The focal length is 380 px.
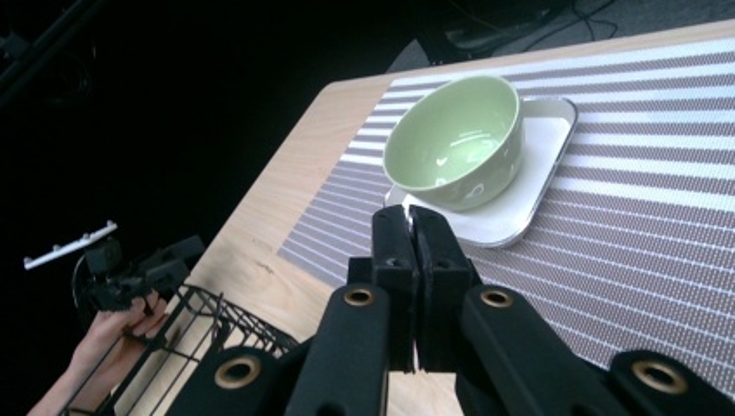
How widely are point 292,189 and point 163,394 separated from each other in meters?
0.304

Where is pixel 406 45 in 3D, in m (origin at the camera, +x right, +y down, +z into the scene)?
(0.168, -0.689, 1.600)

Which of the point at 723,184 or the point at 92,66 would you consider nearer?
the point at 723,184

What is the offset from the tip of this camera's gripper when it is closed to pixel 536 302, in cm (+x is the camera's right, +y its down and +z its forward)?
(10.6, 5.7, 14.1)

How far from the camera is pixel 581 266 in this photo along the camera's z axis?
0.818 ft

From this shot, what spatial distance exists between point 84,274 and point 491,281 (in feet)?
1.510

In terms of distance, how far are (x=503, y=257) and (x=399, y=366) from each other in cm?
22.8

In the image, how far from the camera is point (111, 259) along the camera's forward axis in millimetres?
448

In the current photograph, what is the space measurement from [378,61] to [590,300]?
1445mm

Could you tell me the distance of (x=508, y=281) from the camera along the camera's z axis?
0.900ft

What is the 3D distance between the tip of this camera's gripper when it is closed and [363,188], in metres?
0.335

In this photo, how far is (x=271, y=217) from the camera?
54.2cm

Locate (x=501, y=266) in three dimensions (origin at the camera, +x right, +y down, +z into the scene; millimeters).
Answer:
(102, 44, 284)

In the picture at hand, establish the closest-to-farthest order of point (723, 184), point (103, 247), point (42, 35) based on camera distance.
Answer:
point (723, 184)
point (103, 247)
point (42, 35)

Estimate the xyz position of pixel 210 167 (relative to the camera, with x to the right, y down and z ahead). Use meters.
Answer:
(-0.488, -0.127, 1.175)

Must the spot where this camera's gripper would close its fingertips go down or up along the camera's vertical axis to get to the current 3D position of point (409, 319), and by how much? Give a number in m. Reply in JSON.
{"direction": "down", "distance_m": 0.017}

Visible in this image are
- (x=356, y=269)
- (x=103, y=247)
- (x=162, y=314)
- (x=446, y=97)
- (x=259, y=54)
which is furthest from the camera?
(x=259, y=54)

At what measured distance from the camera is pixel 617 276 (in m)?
0.233

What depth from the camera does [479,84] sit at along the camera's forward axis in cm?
32.3

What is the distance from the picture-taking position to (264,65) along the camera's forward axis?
1.209 meters

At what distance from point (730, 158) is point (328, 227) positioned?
0.349 meters

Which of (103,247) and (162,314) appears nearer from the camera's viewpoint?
(103,247)

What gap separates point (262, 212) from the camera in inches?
22.36

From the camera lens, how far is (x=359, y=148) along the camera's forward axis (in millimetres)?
503

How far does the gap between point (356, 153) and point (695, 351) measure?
0.388m

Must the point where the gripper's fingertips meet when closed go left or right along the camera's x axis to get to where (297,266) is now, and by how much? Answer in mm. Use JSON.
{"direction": "left", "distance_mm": 90}

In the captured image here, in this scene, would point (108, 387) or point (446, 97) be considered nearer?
point (446, 97)
